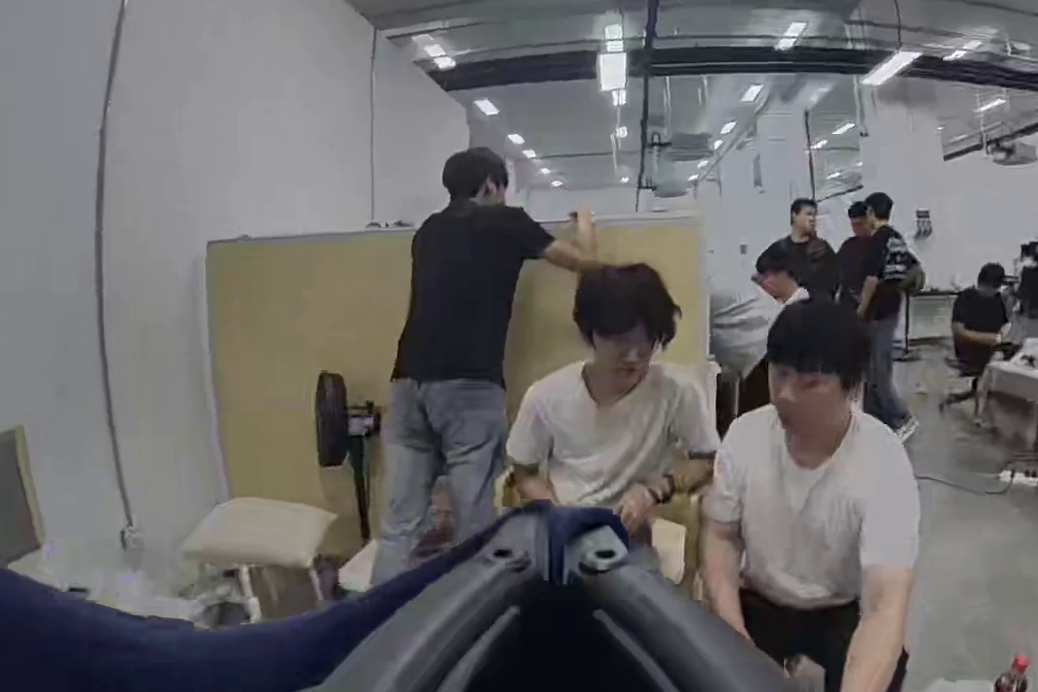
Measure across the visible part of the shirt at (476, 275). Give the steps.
Actual size ~ 52.5 cm
Endpoints: (461, 379), (487, 205)
Size in the image = sqrt((487 - 461)**2 + (379 - 205)**2) = 176 px
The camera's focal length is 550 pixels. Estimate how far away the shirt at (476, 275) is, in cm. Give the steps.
Distance = focal length * actual size / size in the image = 550 * 52.5 / 176 = 164.1 cm
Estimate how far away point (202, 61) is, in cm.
201.4
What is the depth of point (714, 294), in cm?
221.7
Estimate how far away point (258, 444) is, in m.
2.048
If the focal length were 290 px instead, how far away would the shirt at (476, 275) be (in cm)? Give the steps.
Distance = focal length * actual size / size in the image = 290 * 52.5 / 176 = 86.5 cm
